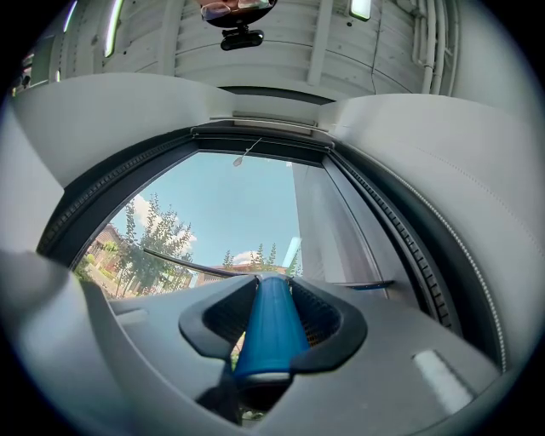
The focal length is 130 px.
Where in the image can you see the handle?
(267,333)

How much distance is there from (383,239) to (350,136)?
1.623 feet

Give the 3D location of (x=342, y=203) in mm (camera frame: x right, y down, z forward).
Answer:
(208, -33, 375)

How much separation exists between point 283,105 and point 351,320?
4.493 feet

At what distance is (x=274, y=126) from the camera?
1.073m

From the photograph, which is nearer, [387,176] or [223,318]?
[223,318]

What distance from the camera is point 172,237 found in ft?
7.266

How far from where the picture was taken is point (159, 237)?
7.019ft

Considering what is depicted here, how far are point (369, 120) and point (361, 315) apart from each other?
56.2 cm

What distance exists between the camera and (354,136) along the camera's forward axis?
437 mm

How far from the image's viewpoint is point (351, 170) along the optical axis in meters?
0.349

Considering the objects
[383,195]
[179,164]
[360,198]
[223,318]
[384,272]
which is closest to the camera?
[223,318]

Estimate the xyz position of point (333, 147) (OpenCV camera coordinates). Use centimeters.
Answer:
(26.8, -31.2, 53.3)

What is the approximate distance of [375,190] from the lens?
255 mm

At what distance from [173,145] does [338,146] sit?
0.712 metres

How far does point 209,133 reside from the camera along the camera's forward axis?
1.652ft

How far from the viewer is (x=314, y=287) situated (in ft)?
0.268

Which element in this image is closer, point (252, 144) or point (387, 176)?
point (387, 176)
